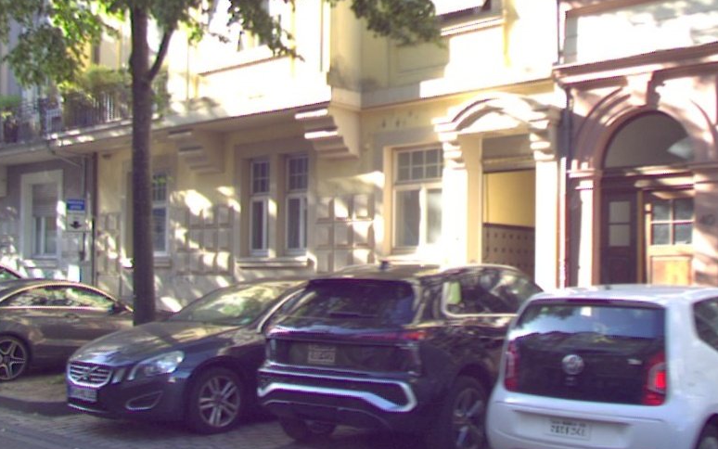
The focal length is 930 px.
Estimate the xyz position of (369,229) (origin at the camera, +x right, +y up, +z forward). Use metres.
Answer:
(0.19, -0.09, 15.73)

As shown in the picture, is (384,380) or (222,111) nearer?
(384,380)

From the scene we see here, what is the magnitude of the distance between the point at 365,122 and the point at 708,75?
601 cm

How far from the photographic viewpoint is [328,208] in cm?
1641

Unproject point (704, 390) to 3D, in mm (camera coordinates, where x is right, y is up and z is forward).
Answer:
(2233, -1037, 5895)

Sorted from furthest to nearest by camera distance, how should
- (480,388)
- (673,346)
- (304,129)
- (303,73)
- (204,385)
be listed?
(304,129) → (303,73) → (204,385) → (480,388) → (673,346)

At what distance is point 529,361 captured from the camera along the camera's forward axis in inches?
260

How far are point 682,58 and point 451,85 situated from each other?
374 cm

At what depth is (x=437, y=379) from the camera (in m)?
6.97

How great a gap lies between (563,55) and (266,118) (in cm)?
593

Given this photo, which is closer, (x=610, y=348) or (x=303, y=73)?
(x=610, y=348)

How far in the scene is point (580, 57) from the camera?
13188mm

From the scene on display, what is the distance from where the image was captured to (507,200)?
15.4 m

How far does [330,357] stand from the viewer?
23.8 feet

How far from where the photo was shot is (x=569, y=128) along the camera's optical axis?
1320 centimetres

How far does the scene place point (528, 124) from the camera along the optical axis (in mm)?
13387

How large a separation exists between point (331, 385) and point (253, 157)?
11.4 metres

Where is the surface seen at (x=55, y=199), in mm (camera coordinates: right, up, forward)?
(-7563, 579, 23255)

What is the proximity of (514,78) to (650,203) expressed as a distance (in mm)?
2736

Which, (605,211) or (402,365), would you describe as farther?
(605,211)

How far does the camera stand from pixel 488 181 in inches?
588

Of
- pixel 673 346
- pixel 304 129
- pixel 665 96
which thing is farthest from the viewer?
pixel 304 129

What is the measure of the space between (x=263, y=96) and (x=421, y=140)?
305 centimetres
